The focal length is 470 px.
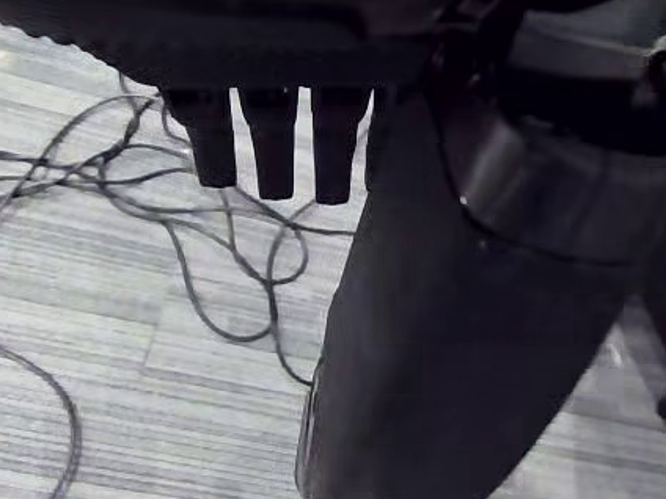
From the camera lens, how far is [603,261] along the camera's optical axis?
0.053m

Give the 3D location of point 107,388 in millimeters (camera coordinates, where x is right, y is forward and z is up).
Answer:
(-259, 555, -160)

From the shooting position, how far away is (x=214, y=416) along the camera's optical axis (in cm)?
56.6

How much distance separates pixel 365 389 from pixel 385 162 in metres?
0.037

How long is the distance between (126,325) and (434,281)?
1.964ft

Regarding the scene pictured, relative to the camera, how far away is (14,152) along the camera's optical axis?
65.8 cm

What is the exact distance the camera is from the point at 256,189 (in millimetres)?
715

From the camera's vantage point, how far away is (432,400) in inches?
2.85

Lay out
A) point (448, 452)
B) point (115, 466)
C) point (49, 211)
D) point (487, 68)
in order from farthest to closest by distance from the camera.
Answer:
point (49, 211), point (115, 466), point (448, 452), point (487, 68)

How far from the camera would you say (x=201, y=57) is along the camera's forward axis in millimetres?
65

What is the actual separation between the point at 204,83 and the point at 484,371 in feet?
0.199

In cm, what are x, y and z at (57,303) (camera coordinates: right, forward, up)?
(-33.4, 58.3, -6.5)

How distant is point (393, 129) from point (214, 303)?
0.586m

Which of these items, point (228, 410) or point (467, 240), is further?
point (228, 410)

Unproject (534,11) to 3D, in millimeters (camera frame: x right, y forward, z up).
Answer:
(22, 49, 25)

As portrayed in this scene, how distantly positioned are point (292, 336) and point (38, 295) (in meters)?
0.312

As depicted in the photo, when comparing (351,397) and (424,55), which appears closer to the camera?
(424,55)

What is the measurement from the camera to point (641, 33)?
0.052 meters

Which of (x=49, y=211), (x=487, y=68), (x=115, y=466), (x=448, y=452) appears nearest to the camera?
(x=487, y=68)

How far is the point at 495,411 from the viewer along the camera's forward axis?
0.072 metres

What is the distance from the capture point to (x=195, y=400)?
1.867 ft

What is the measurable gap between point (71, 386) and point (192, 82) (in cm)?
57.6

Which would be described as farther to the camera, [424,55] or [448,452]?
[448,452]
